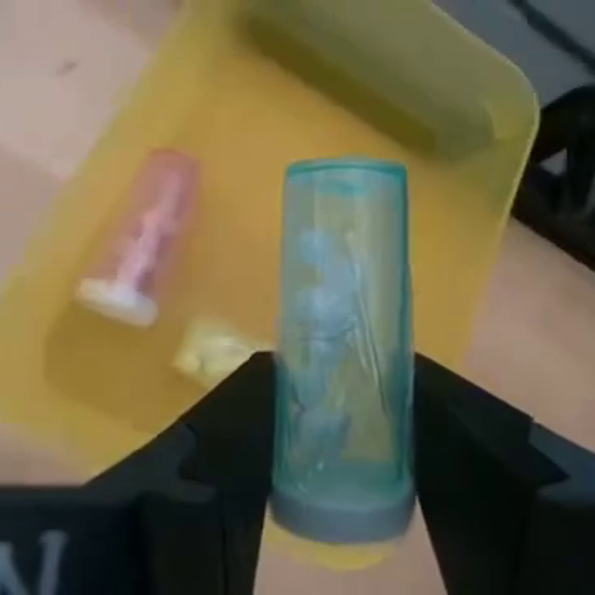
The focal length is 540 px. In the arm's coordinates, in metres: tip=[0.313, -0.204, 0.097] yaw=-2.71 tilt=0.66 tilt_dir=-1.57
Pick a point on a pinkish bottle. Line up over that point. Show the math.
Pinkish bottle: at (141, 240)
Going straight down, the gripper lands at: (338, 387)
Offset right in the image: about -0.038 m
Offset up in the image: about 0.055 m
Image right, in the arm's axes = (cos(yaw), sin(yaw)) = (cos(-2.71), sin(-2.71)) = (-0.908, -0.418)
Image up, in the arm's axes = (-sin(yaw), cos(yaw)) = (0.418, -0.908)
Move = offset right * image right + offset up * image up = -0.038 * (-0.908, -0.418) + 0.055 * (0.418, -0.908) = (0.057, -0.034) m
Goal = tip + move = (0.313, -0.204) + (0.057, -0.034) = (0.370, -0.238) m
Distance to move = sqrt(0.057^2 + (-0.034)^2) = 0.066 m
Lined up to begin with (within 0.02 m)? 0.066 >= 0.02, so no
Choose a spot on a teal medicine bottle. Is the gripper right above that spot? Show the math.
Teal medicine bottle: at (342, 283)
Going straight down, the gripper lands at: (338, 387)
Offset right in the image: about -0.009 m
Offset up in the image: about 0.015 m
Image right, in the arm's axes = (cos(yaw), sin(yaw)) = (cos(-2.71), sin(-2.71)) = (-0.908, -0.418)
Image up, in the arm's axes = (-sin(yaw), cos(yaw)) = (0.418, -0.908)
Move = offset right * image right + offset up * image up = -0.009 * (-0.908, -0.418) + 0.015 * (0.418, -0.908) = (0.014, -0.010) m
Goal = tip + move = (0.313, -0.204) + (0.014, -0.010) = (0.327, -0.214) m
Distance to move = sqrt(0.014^2 + (-0.010)^2) = 0.017 m
Lined up (within 0.02 m)? 0.017 < 0.02, so yes
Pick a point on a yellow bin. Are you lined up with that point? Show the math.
Yellow bin: at (255, 182)
Going straight down, the gripper lands at: (338, 387)
Offset right in the image: about 0.007 m, after correcting for the viewing angle (in raw pixels, the point is left of the landing spot)
Offset up in the image: about 0.092 m
Image right, in the arm's axes = (cos(yaw), sin(yaw)) = (cos(-2.71), sin(-2.71)) = (-0.908, -0.418)
Image up, in the arm's axes = (-sin(yaw), cos(yaw)) = (0.418, -0.908)
Move = offset right * image right + offset up * image up = 0.007 * (-0.908, -0.418) + 0.092 * (0.418, -0.908) = (0.032, -0.086) m
Goal = tip + move = (0.313, -0.204) + (0.032, -0.086) = (0.345, -0.290) m
Distance to move = sqrt(0.032^2 + (-0.086)^2) = 0.092 m
Lined up (within 0.02 m)? 0.092 >= 0.02, so no
